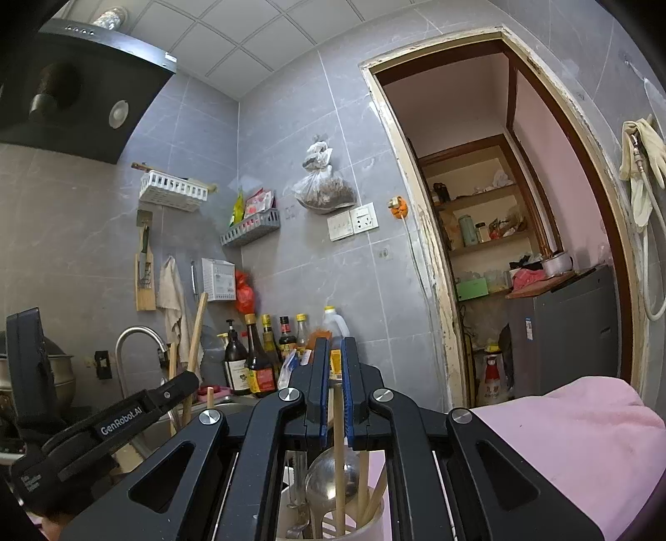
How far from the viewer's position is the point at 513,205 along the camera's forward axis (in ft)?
5.333

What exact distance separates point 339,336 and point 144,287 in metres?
0.643

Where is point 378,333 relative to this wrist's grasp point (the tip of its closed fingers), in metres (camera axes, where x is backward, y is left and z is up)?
(-0.634, -0.145, -0.134)

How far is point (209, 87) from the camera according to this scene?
1.053m

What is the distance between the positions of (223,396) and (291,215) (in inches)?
27.65

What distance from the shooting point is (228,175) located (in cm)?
110.3

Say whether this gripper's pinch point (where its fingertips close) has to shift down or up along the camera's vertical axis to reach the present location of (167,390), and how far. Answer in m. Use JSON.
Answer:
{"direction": "down", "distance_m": 0.045}

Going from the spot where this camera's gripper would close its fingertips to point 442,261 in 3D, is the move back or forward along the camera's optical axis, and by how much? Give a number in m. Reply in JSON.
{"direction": "forward", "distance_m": 0.567}

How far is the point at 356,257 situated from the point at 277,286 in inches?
13.55

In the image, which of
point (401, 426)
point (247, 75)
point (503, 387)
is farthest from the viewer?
point (503, 387)

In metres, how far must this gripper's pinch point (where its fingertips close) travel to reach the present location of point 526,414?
0.356

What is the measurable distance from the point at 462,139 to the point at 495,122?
37.0cm

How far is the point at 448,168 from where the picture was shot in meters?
1.897

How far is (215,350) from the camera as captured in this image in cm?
83.8

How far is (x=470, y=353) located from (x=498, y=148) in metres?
1.648

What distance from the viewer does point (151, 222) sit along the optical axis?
28.75 inches

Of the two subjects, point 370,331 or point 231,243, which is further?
point 231,243

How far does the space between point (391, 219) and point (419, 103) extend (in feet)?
4.696

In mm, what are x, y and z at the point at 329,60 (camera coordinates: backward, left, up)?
(-921, 2, 1072)

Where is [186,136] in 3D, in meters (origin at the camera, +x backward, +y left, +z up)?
(-0.900, 0.657, 0.645)

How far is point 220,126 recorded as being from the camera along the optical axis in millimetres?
1101

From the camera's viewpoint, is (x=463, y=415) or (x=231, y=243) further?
(x=231, y=243)

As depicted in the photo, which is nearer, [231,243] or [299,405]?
[299,405]

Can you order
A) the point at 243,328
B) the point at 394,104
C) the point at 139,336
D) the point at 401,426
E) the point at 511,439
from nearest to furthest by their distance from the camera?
1. the point at 401,426
2. the point at 511,439
3. the point at 139,336
4. the point at 243,328
5. the point at 394,104

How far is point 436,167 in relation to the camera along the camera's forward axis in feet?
6.250

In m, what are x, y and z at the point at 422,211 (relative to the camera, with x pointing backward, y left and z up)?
(-0.722, -0.278, 0.200)

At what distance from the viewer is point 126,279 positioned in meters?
0.619
